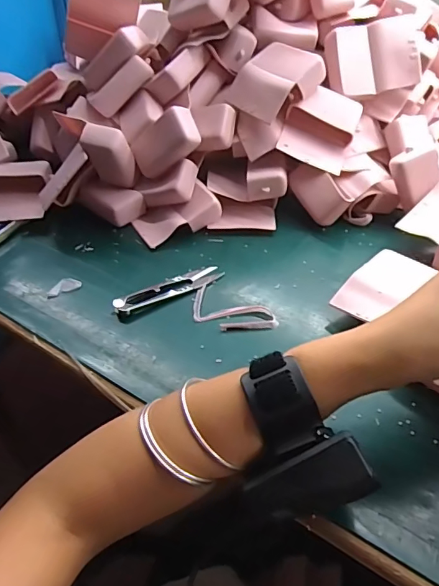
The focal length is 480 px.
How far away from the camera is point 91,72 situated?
0.520 metres

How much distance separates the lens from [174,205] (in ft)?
1.659

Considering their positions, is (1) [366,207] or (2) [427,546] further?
(1) [366,207]

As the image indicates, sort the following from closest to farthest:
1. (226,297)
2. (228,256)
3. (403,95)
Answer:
(226,297) → (228,256) → (403,95)

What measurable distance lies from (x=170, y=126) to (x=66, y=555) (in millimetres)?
391

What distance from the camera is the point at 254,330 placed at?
1.308ft

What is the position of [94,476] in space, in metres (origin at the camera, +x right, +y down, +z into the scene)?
(-0.068, 0.100, 0.258)

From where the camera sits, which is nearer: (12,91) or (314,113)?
(314,113)

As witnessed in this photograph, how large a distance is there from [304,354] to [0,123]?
522mm

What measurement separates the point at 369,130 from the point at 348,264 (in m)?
0.162

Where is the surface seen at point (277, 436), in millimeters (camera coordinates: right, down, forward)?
(33, 82, 272)

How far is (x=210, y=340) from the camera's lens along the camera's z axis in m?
0.389

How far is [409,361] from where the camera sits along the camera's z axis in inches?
10.23

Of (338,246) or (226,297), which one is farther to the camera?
(338,246)

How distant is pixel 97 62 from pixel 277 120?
19.8 cm

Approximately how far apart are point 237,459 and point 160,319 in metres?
0.164

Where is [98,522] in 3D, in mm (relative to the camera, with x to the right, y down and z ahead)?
(-66, 125, 258)

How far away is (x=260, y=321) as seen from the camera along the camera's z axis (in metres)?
0.402

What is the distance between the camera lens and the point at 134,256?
475mm

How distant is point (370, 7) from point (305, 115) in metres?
0.150

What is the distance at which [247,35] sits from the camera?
0.504m

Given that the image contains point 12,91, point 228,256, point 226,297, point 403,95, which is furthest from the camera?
point 12,91

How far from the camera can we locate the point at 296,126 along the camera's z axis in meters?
0.495
